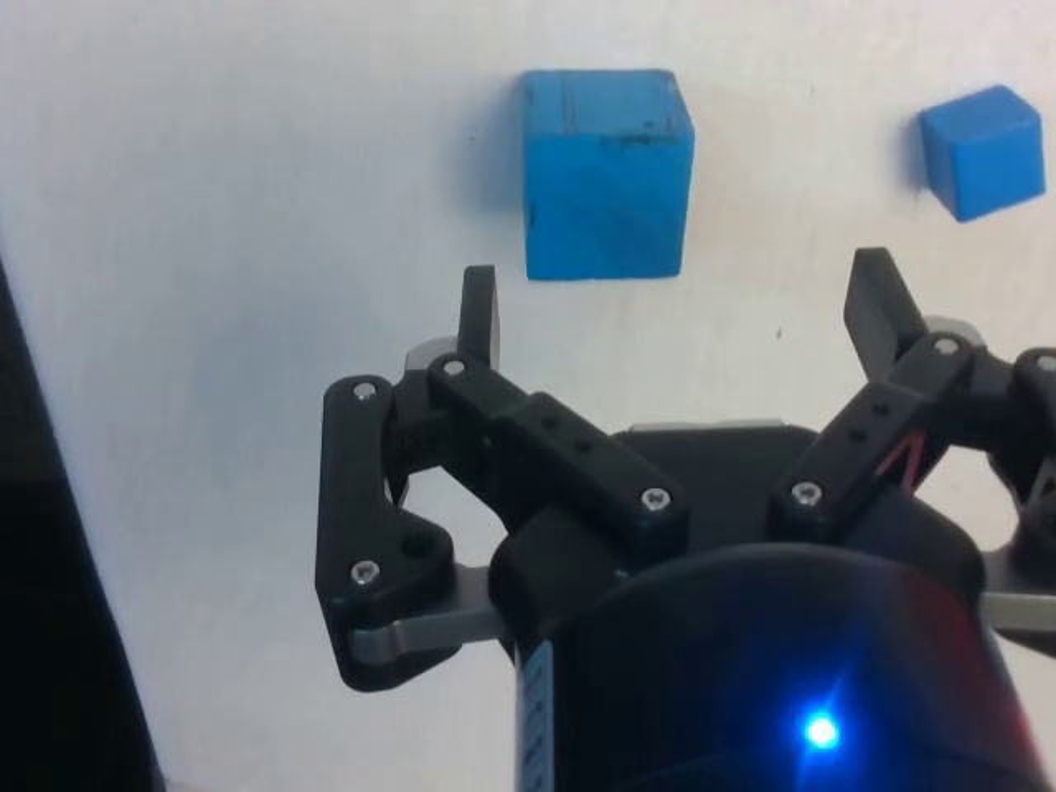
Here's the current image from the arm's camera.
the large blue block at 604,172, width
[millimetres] 50
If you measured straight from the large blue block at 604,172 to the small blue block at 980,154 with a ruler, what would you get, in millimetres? 126
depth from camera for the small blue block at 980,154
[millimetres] 326
